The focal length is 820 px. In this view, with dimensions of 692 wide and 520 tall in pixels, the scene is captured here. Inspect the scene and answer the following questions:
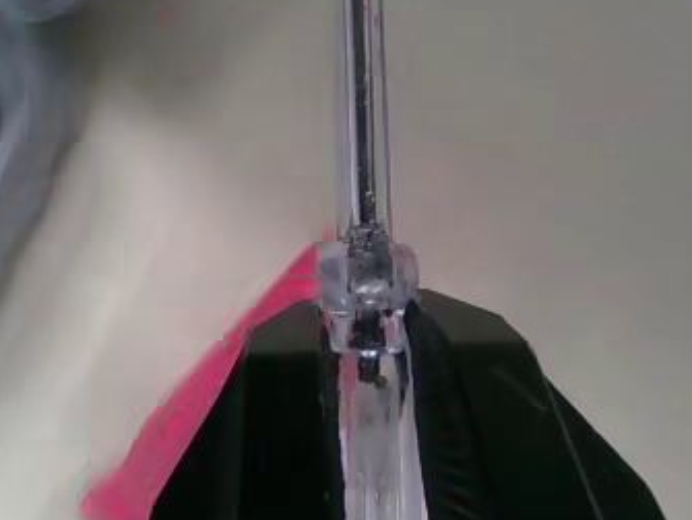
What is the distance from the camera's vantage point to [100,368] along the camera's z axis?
16.2 cm

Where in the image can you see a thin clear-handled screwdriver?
[360,368]

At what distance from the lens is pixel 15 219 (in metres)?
0.161

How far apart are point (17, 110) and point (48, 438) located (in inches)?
2.75

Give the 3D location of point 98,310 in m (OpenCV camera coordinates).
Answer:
(-0.049, 0.010, 0.159)

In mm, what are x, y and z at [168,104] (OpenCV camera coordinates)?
(-32, -28, 143)

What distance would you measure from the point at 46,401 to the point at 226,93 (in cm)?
7.9

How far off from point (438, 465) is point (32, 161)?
4.36 inches

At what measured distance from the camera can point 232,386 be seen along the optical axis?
77mm

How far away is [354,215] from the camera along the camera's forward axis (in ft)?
0.431

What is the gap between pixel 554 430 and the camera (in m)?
0.071

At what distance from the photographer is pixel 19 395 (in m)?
0.172

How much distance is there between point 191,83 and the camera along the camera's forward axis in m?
0.140

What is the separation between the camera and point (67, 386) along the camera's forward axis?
166mm

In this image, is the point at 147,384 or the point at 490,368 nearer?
the point at 490,368

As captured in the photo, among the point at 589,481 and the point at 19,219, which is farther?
the point at 19,219

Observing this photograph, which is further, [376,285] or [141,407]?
[141,407]
